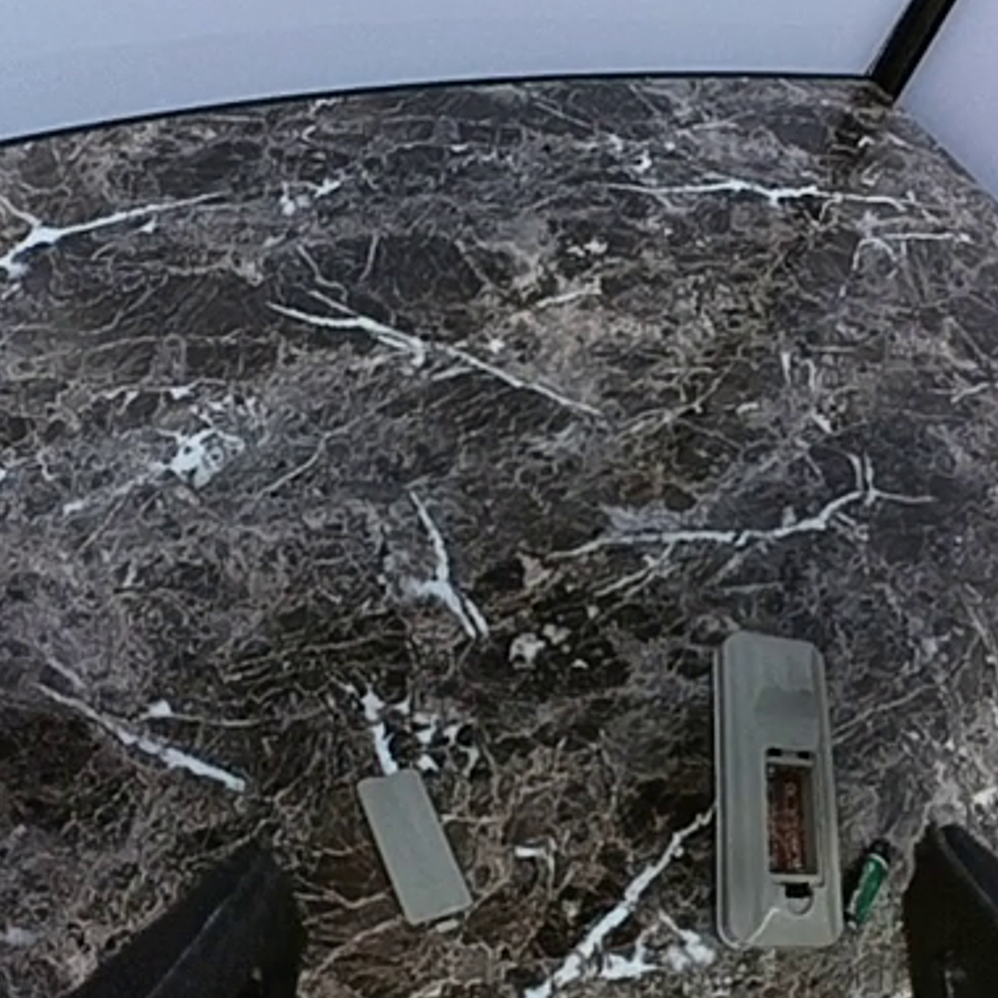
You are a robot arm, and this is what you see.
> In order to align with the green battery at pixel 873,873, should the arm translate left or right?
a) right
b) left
a
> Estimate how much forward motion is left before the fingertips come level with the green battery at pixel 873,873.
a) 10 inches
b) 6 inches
b
